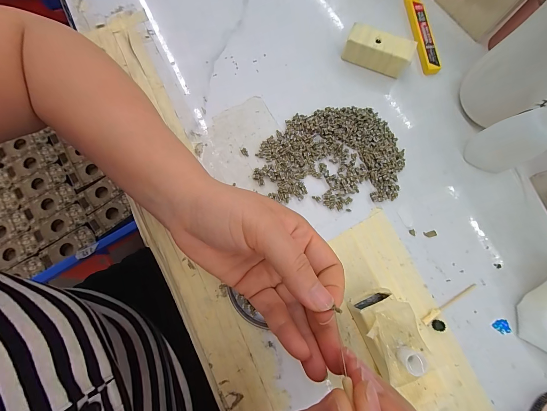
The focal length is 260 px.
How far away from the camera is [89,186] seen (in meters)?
0.523

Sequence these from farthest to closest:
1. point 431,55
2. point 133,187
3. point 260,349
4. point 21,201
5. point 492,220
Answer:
1. point 21,201
2. point 431,55
3. point 492,220
4. point 260,349
5. point 133,187

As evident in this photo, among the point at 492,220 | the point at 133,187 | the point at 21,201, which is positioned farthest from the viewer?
the point at 21,201

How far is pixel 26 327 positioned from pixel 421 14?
17.87 inches

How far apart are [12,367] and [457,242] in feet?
1.129

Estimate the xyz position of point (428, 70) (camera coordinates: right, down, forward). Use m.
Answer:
(0.164, -0.143, 0.273)

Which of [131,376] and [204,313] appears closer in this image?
[204,313]

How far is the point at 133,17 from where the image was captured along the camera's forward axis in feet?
0.949

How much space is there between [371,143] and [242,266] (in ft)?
0.566

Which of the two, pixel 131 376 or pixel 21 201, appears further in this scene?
pixel 21 201

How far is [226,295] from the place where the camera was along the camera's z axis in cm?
22.3

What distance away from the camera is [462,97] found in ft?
0.873

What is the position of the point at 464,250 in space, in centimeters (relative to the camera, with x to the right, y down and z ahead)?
(17.3, 4.1, 23.4)

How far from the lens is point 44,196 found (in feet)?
1.700

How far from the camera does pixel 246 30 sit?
28.7 cm

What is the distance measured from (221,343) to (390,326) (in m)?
0.134

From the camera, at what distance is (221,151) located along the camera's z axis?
0.255m

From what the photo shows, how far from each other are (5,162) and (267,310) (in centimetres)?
67.7

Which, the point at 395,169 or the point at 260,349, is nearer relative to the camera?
the point at 260,349

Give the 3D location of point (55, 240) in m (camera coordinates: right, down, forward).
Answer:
(-0.422, 0.068, 0.499)

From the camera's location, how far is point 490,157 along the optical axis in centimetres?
23.5

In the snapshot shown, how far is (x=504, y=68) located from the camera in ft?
0.732

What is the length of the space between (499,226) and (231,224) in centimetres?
25.4
